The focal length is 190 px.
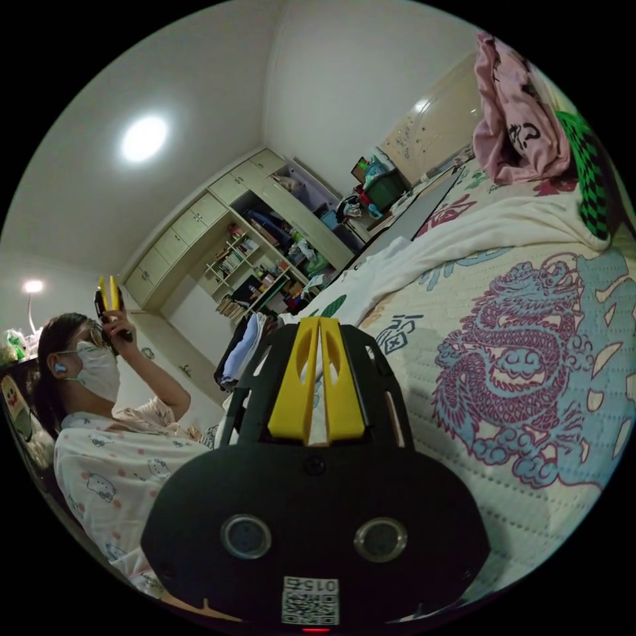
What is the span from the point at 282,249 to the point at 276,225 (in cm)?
64.7

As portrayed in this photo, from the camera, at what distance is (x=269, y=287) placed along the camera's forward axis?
4292mm

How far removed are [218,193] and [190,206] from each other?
0.814m

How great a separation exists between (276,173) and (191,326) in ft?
15.205

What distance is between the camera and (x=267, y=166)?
383.0cm

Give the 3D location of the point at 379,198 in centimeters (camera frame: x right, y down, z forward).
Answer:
(109.3, -211.5, 265.6)

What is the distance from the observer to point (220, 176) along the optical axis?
138.79 inches

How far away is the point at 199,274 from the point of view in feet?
14.508

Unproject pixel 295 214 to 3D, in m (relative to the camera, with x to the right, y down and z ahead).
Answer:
(-0.471, -2.646, 4.088)

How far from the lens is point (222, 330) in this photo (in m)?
4.593

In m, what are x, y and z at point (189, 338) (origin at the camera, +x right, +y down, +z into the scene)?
(-3.411, 0.405, 4.396)

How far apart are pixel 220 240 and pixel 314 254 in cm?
266.6

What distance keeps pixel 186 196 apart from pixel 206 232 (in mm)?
1177

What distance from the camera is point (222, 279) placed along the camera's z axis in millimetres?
4511

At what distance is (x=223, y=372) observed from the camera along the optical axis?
4.294 feet

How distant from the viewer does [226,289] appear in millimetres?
4628

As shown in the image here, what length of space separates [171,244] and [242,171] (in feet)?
8.521

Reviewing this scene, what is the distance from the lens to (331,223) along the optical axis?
436.9 centimetres
